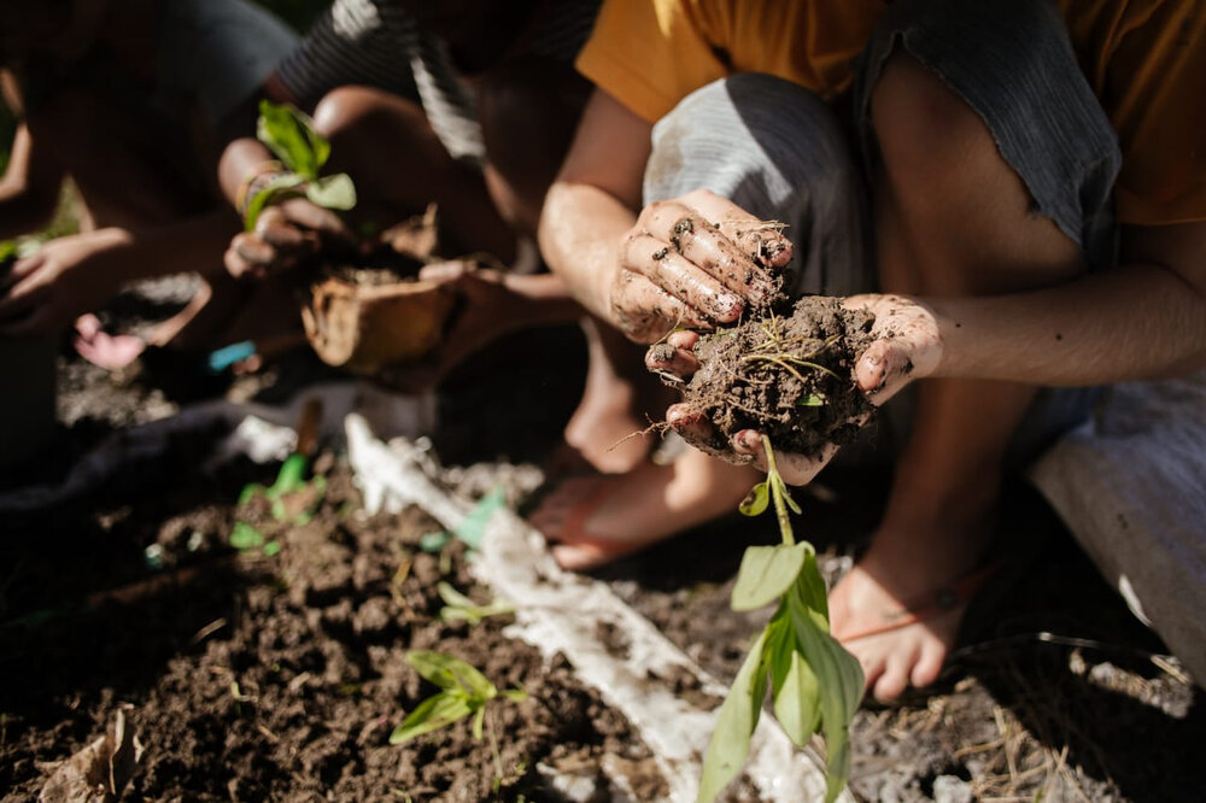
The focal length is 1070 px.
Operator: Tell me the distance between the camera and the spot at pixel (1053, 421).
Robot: 90.5 centimeters.
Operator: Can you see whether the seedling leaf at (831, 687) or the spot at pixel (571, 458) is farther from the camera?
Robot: The spot at pixel (571, 458).
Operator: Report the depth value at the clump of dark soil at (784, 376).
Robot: 63.6 centimeters.
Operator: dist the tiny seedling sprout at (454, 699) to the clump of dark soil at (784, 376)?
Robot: 34.6 centimeters.
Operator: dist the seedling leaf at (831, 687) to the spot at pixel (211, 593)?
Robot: 55.3 centimeters.
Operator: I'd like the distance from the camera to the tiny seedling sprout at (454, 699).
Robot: 77.7 centimeters.
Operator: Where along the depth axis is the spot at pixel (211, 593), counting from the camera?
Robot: 89.9 centimeters.
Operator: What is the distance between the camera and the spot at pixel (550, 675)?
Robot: 83.3 centimeters.
